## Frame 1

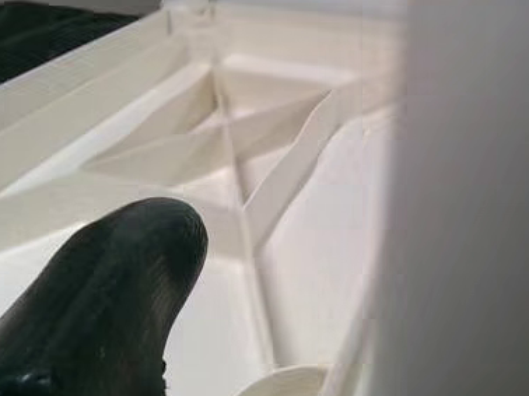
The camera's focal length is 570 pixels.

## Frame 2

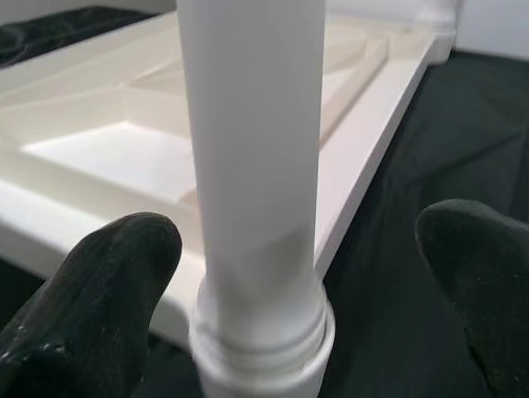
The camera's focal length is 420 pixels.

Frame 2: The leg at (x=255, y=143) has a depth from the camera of 93 millimetres.
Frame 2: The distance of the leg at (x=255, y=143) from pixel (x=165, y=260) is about 32 millimetres.
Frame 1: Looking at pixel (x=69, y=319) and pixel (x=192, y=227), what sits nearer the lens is pixel (x=69, y=319).
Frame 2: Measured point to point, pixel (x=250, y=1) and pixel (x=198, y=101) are 24 millimetres apart.
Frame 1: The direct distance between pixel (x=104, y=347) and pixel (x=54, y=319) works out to 6 millimetres.
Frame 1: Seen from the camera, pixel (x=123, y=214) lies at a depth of 85 millimetres.
